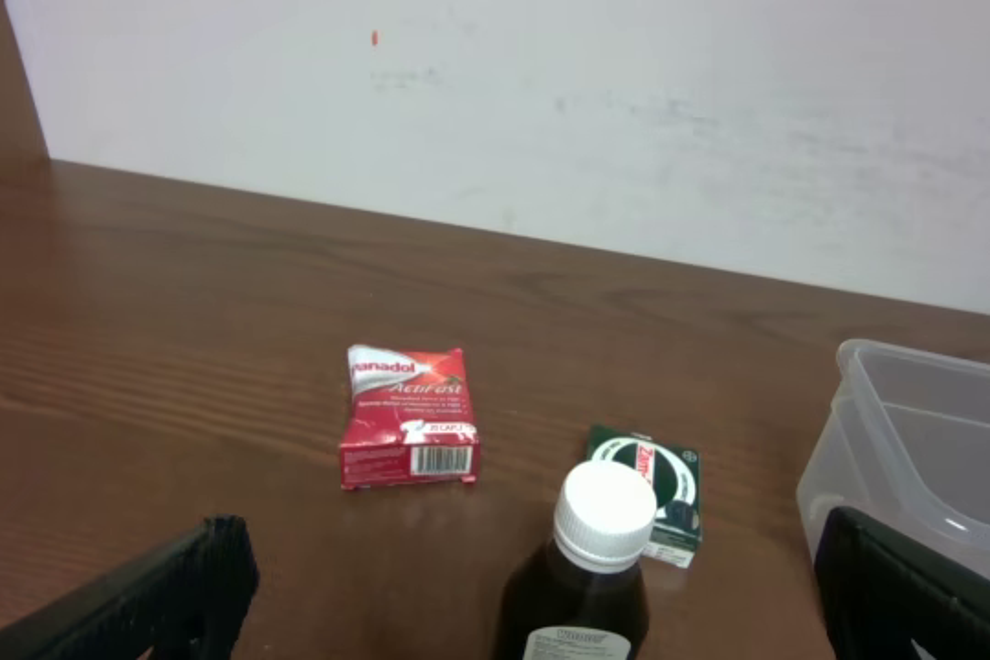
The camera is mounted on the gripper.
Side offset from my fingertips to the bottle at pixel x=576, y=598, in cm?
Right 1.8 cm.
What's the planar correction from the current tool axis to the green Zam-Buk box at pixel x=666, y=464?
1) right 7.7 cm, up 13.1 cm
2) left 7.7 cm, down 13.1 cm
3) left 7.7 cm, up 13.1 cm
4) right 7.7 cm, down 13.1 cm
4
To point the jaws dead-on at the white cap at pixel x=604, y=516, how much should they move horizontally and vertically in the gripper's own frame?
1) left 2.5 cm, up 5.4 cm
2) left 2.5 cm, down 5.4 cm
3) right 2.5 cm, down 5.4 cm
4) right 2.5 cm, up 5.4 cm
3
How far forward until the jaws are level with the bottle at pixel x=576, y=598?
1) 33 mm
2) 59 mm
2
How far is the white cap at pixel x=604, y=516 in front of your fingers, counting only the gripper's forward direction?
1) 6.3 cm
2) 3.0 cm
1
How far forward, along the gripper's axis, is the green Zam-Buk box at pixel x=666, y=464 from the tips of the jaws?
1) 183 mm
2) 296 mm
1
